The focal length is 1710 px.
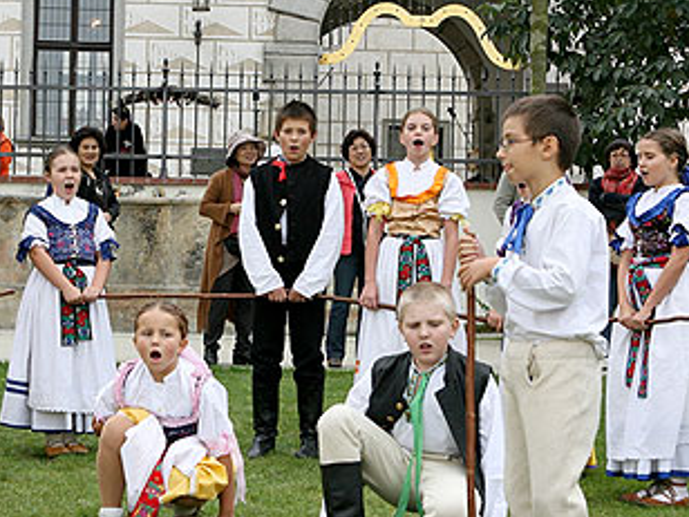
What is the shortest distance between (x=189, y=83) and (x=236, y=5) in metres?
1.56

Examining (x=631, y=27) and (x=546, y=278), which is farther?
(x=631, y=27)

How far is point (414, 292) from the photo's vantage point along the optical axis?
6580 mm

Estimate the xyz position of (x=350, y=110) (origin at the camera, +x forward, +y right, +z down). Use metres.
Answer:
(26.55, 0.08, -2.28)

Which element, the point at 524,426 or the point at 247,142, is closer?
the point at 524,426

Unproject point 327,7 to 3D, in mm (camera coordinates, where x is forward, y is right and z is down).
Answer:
(22762, -228, -3318)

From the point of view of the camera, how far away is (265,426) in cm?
976

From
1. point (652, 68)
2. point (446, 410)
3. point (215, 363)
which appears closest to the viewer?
point (446, 410)

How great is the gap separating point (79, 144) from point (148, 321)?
14.3ft

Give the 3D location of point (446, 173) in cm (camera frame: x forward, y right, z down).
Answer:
(946, 56, -47)

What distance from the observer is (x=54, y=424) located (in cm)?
970

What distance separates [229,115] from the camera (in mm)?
20802

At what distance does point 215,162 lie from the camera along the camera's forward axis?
1841 cm

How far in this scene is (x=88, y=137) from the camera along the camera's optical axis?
11371 mm

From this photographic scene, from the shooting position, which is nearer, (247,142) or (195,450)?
(195,450)

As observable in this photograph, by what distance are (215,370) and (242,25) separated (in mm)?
9504

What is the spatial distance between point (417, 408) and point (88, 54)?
53.8 ft

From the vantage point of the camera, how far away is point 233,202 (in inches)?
566

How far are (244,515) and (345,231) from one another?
2.86m

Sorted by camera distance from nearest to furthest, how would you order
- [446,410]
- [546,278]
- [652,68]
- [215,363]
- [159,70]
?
1. [546,278]
2. [446,410]
3. [215,363]
4. [652,68]
5. [159,70]

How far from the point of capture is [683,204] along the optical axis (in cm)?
857

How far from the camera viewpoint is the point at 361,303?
28.8 feet
